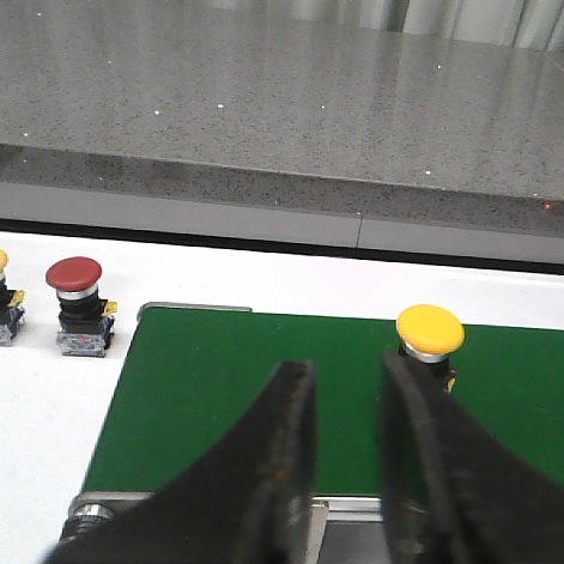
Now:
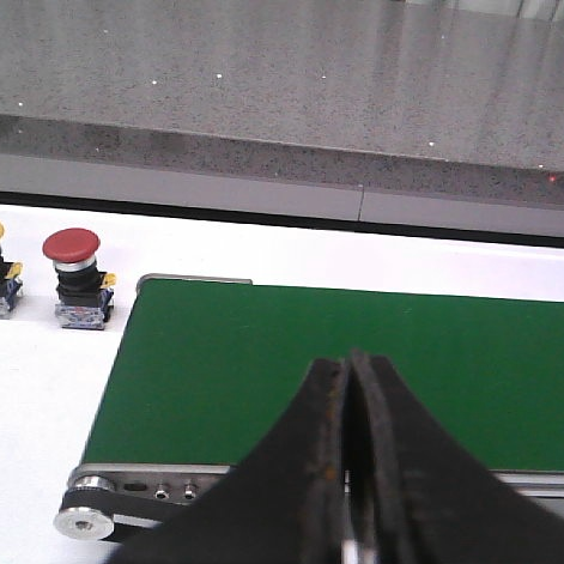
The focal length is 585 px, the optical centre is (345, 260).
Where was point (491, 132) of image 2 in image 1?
[487, 161]
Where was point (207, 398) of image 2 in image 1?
[207, 426]
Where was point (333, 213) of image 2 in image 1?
[332, 240]
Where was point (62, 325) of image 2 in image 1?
[63, 352]
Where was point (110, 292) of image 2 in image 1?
[111, 320]
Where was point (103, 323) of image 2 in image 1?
[104, 351]
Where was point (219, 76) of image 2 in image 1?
[220, 106]
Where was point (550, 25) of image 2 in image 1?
[544, 55]
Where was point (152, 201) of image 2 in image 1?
[154, 229]
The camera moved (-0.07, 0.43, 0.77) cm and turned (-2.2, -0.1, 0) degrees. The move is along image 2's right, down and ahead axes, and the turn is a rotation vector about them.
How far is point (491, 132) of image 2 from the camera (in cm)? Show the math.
In image 1: (487, 161)
Lens distortion: small
With the camera's turn undone = (487, 161) rotated by (2.2, 0.1, 0) degrees = (489, 138)
Shift in y = 138 − 132 = 6 px, too small to triangulate
Depth ≈ 64.7 cm
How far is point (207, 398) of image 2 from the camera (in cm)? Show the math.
In image 1: (207, 426)
Lens distortion: small
With the camera's turn undone = (207, 426) rotated by (2.2, 0.1, 0) degrees = (209, 402)
Shift in y = 402 − 398 = 4 px, too small to triangulate
Depth ≈ 34.5 cm
